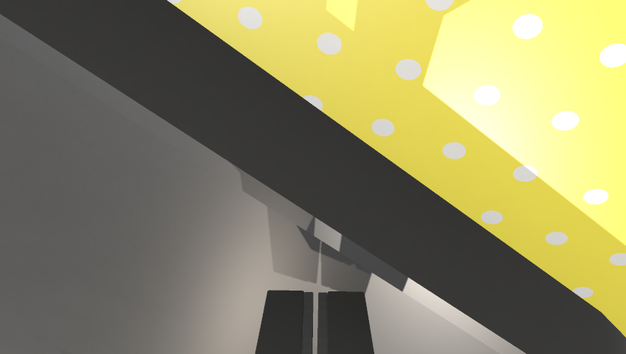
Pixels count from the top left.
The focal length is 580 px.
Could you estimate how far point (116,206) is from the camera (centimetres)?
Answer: 10
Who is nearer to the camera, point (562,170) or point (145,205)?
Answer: point (562,170)
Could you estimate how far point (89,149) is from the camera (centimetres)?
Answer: 9
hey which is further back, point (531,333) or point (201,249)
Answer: point (201,249)
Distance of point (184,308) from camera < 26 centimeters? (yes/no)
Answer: yes
